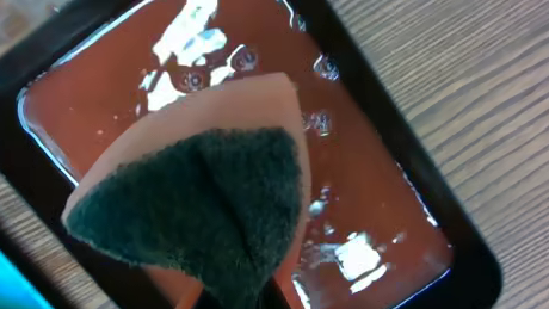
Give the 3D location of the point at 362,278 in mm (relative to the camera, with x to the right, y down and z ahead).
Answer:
(57, 81, 259)

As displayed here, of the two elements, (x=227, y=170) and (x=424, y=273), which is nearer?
(x=227, y=170)

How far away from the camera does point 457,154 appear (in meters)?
0.258

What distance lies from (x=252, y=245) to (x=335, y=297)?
0.203m

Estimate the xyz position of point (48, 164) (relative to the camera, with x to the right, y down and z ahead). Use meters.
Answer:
(-0.135, 0.006, 0.220)

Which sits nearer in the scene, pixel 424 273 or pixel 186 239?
pixel 186 239

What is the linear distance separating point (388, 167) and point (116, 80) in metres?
0.174

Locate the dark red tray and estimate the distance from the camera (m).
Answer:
(362, 177), 0.247 m

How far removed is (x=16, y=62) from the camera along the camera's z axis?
18.8cm

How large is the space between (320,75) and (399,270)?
0.137 metres

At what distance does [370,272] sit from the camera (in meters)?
0.259

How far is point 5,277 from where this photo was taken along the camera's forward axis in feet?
0.765

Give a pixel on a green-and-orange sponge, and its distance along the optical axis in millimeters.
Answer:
(202, 208), 75 millimeters

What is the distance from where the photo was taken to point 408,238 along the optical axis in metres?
0.257

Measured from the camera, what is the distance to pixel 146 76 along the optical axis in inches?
8.74

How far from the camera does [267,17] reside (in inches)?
8.82

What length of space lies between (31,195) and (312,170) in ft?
0.528

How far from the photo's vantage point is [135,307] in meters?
0.218

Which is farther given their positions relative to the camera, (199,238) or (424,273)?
(424,273)
